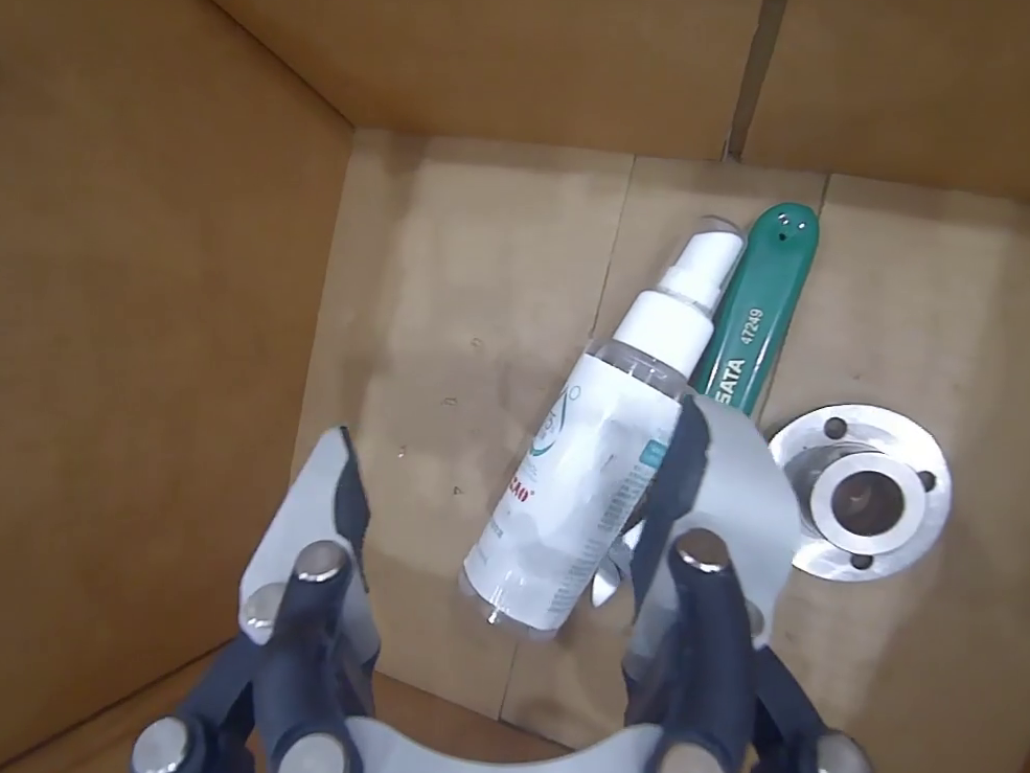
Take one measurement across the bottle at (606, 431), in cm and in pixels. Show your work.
Real span ≈ 14.9 cm
Edges: (499, 622), (726, 221)
Span in pixels = √((726 - 499)² + (622 - 221)²) = 461 px
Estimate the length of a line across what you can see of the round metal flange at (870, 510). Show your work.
Real span ≈ 5.4 cm
Edges: (848, 404), (884, 575)
Span in pixels = √((884 - 848)² + (575 - 404)²) = 175 px
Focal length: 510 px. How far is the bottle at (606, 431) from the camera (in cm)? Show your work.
Distance = focal length × real span / span in pixels = 510 × 14.9 / 461 = 16.5 cm
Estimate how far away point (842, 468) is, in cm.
13.9
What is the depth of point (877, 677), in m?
0.156
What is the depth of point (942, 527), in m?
0.150
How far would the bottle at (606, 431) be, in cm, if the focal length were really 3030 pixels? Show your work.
Distance = focal length × real span / span in pixels = 3030 × 14.9 / 461 = 97.9 cm
